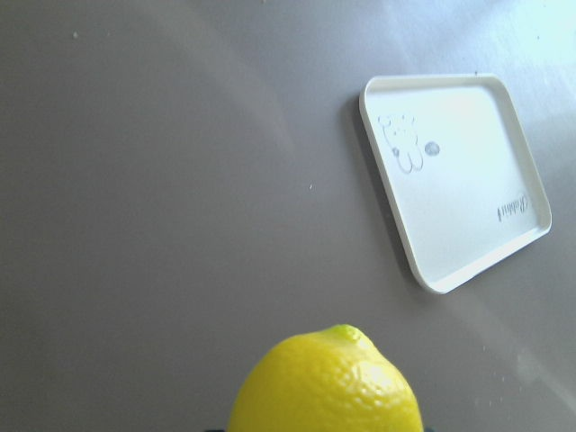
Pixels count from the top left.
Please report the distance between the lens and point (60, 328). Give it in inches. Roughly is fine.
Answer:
approximately 9in
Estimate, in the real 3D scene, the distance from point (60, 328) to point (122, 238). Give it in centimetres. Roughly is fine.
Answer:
approximately 6cm
